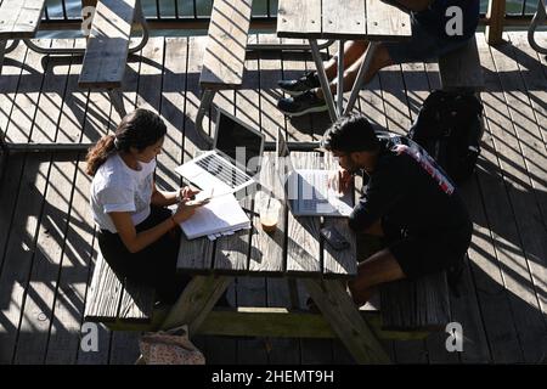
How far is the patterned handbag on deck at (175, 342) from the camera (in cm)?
386.5
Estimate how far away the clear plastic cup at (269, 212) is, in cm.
382.6
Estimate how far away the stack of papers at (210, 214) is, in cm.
377.0
